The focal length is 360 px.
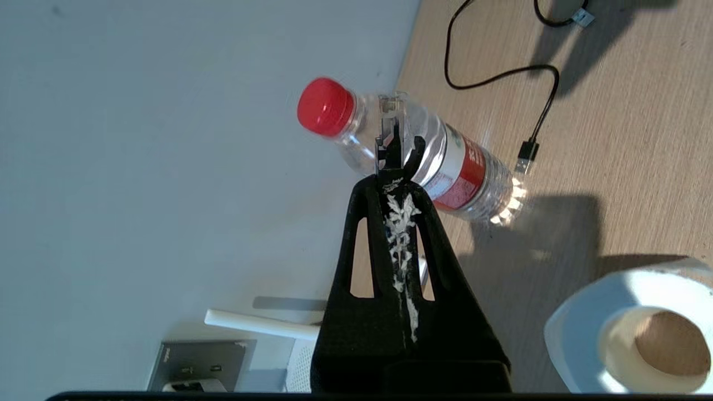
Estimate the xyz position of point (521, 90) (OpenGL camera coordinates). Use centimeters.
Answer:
(16.4, 11.4, -35.8)

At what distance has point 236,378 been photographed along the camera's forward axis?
0.397m

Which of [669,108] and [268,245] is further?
[268,245]

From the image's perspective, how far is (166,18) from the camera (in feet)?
1.009

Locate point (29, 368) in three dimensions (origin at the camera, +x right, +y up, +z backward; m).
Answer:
(-0.261, -0.131, -0.289)

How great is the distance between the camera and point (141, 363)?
1.114 ft

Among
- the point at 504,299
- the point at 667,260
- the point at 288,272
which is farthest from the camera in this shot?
the point at 288,272

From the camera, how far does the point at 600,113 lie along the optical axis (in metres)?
0.299

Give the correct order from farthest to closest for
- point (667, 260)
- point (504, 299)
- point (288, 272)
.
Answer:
1. point (288, 272)
2. point (504, 299)
3. point (667, 260)

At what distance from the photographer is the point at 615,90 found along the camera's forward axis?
0.967ft

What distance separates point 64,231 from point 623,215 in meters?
0.436

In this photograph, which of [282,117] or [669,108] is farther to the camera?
[282,117]

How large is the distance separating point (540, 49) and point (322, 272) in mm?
343

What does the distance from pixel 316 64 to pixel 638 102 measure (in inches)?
11.92

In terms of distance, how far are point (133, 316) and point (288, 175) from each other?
0.201 metres

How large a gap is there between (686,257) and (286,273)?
0.358 metres

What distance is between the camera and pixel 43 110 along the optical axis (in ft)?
0.881

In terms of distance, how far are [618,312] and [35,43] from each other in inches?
15.95

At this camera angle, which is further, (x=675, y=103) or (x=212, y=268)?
(x=212, y=268)

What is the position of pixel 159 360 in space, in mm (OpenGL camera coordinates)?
(-188, -149, -344)

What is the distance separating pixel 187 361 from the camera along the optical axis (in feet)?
1.178

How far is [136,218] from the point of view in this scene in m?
0.318

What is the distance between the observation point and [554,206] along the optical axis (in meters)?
0.311
